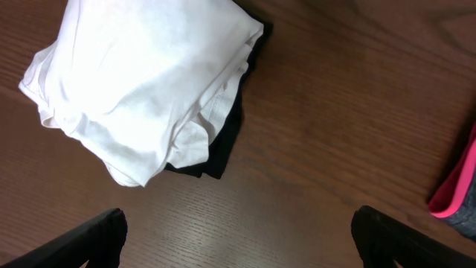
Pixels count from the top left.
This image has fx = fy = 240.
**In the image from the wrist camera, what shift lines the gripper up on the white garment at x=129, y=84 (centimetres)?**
Go 10.0 centimetres left and 1.6 centimetres up.

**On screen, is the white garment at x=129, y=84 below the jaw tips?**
No.

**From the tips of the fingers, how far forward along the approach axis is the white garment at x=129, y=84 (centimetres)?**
Still 14.7 centimetres.

